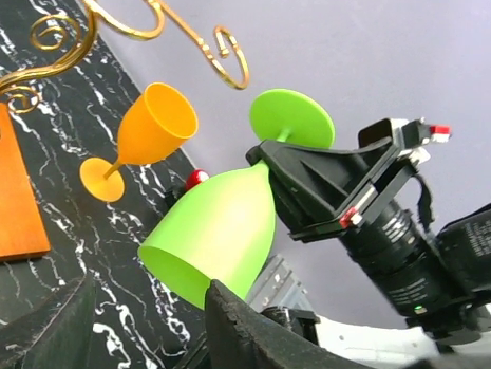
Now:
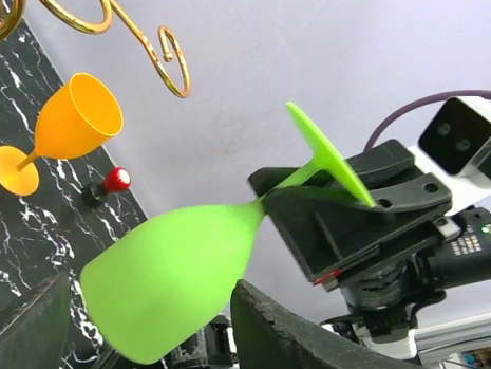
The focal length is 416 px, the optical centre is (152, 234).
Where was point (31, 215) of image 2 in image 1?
[118, 219]
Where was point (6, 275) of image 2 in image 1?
[97, 274]
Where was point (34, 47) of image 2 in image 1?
[115, 66]
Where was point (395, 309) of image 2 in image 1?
moved
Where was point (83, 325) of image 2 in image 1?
[170, 321]
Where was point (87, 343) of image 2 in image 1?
[174, 338]
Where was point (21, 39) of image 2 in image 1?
[103, 61]
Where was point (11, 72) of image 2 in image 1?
[95, 91]
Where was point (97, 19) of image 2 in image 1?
[171, 32]
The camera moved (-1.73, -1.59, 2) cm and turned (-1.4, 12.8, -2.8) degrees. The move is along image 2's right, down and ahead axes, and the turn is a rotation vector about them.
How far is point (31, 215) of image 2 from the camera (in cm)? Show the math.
In image 1: (118, 219)
Lens distortion: small
Without the rotation = (118, 219) rotated by (1.4, -12.8, 2.8) degrees = (22, 204)
Parallax in y = 204 - 215 = -11 px
Pixels from centre = 204 - 234 = -30 px
Depth = (focal length · move down - pixels from centre · move ahead) / parallax = (416 · (-1.59) - (-30) · 2) / (-11) = (-661.44 - (-60)) / (-11) = -601.44 / (-11) = 54.7 cm
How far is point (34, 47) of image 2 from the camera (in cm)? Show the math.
In image 1: (115, 66)
Lens distortion: small
Without the rotation = (115, 66) rotated by (1.4, -12.8, 2.8) degrees = (26, 42)
Parallax in x = 26 - 34 = -8 px, too small to triangulate
Depth by eye ≈ 70.6 cm
